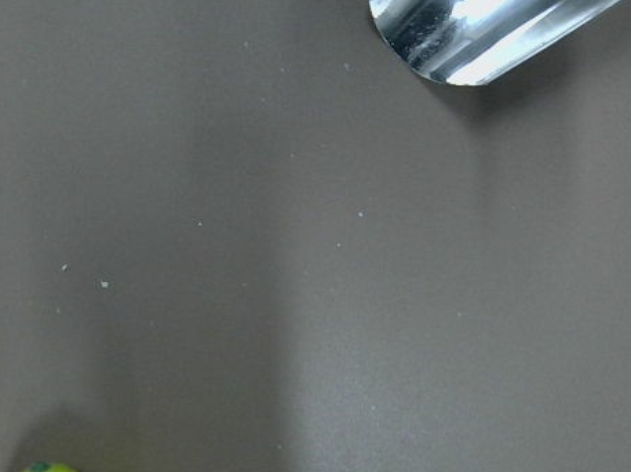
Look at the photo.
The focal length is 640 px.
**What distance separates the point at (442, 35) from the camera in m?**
0.26 m

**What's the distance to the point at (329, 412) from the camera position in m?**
0.29 m

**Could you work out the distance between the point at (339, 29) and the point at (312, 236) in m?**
0.09 m

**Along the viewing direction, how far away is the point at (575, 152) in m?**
0.27 m

